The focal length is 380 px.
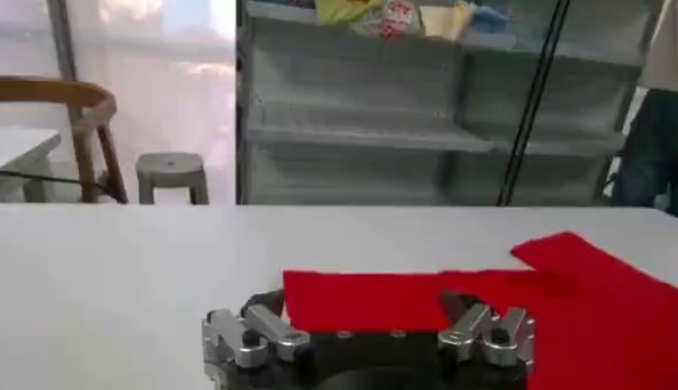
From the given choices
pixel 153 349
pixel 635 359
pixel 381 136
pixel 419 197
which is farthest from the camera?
pixel 419 197

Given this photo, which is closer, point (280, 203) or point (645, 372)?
point (645, 372)

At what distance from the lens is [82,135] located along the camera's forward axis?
3.671 feet

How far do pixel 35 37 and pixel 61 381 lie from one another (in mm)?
1771

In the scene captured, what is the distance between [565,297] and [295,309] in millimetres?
312

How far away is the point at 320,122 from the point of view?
1.387 m

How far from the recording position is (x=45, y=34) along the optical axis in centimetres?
151.2

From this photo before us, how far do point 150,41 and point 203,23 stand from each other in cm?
23.8

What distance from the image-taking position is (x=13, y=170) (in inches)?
24.67

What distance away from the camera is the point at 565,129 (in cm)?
175.2

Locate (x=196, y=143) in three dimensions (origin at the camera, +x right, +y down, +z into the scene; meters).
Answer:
(-0.664, -0.242, 1.766)

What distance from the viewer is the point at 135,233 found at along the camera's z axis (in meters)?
0.460

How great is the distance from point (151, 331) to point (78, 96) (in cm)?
146.0

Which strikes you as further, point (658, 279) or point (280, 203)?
point (280, 203)

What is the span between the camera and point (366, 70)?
5.129 feet

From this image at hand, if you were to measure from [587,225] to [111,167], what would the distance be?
1475mm

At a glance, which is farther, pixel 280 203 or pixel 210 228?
pixel 280 203

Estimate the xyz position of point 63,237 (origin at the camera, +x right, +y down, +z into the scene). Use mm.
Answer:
(-321, 50, 435)

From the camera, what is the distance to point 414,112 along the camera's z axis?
1.675 metres

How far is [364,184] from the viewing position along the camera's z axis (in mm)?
1724

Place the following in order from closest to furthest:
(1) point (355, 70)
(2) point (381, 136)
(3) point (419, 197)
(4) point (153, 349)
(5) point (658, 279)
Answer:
(4) point (153, 349), (5) point (658, 279), (2) point (381, 136), (1) point (355, 70), (3) point (419, 197)

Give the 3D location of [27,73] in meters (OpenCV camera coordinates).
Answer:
(-1.278, -0.499, 1.557)

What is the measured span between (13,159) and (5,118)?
1278 millimetres
